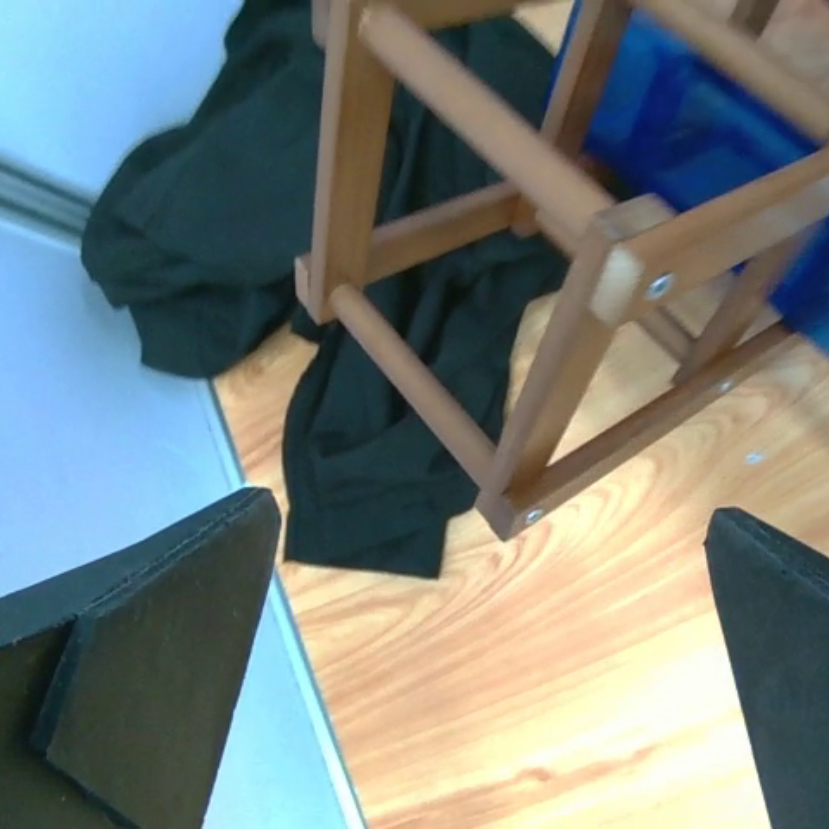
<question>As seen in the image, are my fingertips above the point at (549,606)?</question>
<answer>Yes.</answer>
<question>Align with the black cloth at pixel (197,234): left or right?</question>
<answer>Left.</answer>
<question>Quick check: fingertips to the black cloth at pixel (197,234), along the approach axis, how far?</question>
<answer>Roughly 259 mm.</answer>
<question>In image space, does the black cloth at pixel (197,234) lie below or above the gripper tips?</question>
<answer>Above.</answer>
